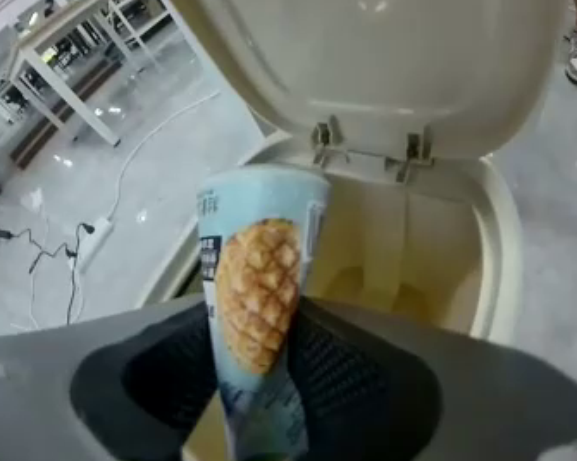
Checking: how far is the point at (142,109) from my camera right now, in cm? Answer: about 139.2 cm
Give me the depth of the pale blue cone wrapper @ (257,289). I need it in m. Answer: about 0.086 m
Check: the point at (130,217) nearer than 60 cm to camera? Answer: no
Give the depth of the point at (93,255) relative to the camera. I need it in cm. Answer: about 85.2 cm
